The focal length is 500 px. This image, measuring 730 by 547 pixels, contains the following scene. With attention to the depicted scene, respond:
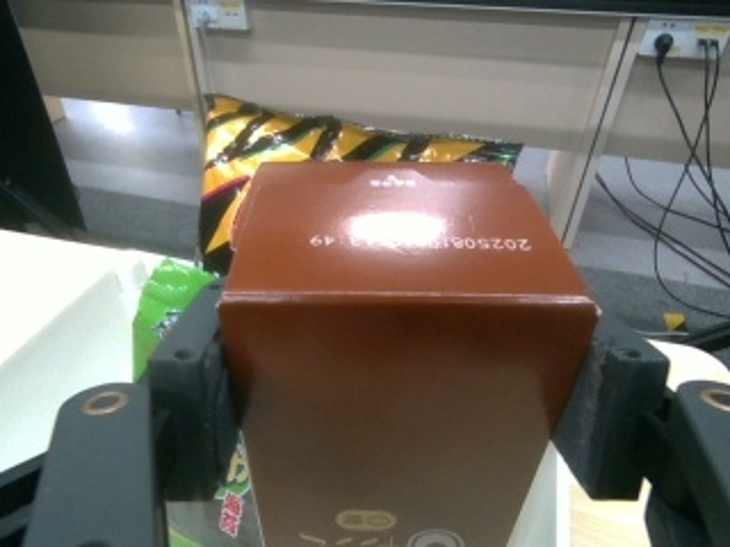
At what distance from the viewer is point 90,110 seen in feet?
7.94

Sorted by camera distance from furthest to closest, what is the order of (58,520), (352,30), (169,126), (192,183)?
(169,126) > (192,183) > (352,30) > (58,520)

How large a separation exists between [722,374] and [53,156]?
4.549ft

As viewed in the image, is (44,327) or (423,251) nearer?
(423,251)

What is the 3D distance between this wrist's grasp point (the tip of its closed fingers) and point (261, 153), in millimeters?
150

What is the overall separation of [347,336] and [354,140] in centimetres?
16.6

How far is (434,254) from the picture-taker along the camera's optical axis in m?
0.07

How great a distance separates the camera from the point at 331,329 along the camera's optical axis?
6.8 cm

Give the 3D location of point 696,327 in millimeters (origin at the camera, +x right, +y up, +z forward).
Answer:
(864, -140, 1330)

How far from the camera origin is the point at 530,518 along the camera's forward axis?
0.791ft

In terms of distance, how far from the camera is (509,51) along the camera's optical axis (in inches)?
50.92

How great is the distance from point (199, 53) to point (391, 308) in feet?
5.31

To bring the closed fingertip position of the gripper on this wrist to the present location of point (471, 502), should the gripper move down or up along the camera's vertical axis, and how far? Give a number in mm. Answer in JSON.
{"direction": "down", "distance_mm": 33}

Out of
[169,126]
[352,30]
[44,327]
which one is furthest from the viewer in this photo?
[169,126]

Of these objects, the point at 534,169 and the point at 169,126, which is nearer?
the point at 534,169

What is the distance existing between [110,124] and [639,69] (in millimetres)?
2170

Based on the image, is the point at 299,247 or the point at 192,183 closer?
the point at 299,247

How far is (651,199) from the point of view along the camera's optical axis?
1.80 metres

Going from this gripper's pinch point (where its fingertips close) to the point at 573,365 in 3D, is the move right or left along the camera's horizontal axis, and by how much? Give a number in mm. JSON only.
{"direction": "right", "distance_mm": 28}

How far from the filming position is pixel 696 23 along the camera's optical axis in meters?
1.16

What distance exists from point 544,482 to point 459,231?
19.6cm

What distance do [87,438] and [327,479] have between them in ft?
0.13

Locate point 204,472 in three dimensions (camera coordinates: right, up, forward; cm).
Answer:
(-2.3, -2.9, 7.1)

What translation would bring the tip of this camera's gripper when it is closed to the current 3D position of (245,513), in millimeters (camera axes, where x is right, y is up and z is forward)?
(-58, -103, 110)

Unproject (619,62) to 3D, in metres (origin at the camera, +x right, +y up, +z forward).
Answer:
(0.621, 0.517, 1.240)

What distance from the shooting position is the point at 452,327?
0.07m

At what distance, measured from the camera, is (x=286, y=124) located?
0.24m
